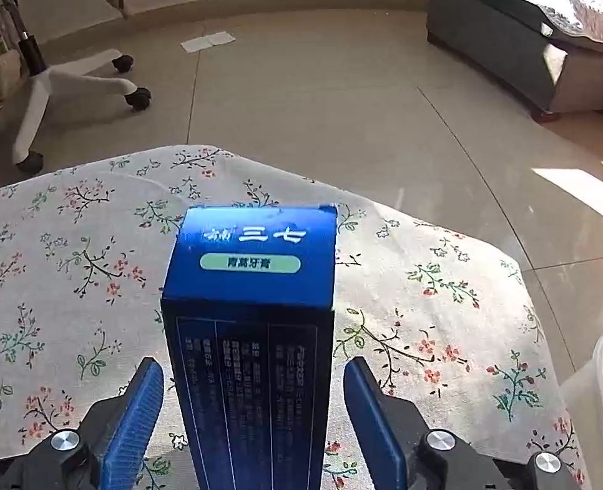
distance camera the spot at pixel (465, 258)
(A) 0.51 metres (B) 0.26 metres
B
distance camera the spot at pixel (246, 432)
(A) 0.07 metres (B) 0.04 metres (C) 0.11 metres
C
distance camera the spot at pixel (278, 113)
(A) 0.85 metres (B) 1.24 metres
A
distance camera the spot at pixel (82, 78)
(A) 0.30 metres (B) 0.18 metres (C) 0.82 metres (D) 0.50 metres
C
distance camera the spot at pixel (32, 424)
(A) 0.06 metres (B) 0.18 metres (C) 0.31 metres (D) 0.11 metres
B
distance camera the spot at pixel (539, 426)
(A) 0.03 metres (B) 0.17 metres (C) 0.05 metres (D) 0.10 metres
B
